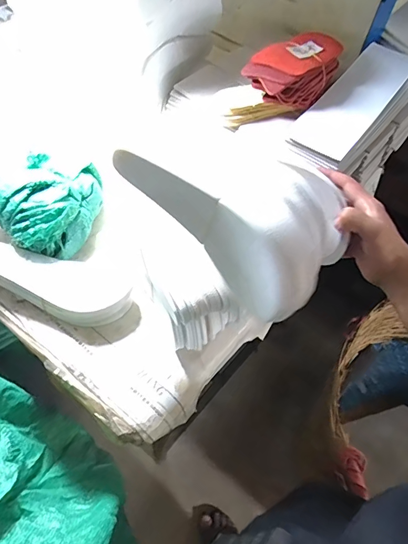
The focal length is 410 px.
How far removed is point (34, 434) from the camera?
0.651m

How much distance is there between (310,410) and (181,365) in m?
1.004

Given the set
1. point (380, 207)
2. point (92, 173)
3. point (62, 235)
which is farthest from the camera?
point (92, 173)

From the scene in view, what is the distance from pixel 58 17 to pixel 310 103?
0.498 meters

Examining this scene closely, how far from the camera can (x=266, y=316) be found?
16.90 inches

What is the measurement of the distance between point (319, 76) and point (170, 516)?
1.239m

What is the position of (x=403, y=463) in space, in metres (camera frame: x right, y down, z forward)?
(0.643, 0.617, 1.322)

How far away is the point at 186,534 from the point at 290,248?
45.33 inches

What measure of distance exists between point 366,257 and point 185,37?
0.519 metres

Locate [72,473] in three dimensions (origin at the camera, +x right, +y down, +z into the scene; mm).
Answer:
(-212, 326, 665)

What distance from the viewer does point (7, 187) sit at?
2.111 ft

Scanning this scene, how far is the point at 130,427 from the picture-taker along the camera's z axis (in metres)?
0.563

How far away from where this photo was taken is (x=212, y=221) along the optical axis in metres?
0.428

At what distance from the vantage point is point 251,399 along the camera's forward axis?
4.843 ft

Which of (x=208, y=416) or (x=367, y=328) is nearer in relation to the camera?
(x=367, y=328)

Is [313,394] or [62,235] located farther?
[313,394]

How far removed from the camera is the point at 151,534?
1.213 m

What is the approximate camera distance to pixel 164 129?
2.446 ft

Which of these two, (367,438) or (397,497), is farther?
(367,438)

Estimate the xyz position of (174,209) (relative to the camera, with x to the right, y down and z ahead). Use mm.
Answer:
(-33, -69, 453)

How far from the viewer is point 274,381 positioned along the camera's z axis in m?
1.483

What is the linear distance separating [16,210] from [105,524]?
1.502ft

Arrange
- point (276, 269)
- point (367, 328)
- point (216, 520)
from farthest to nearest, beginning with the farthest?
1. point (216, 520)
2. point (367, 328)
3. point (276, 269)
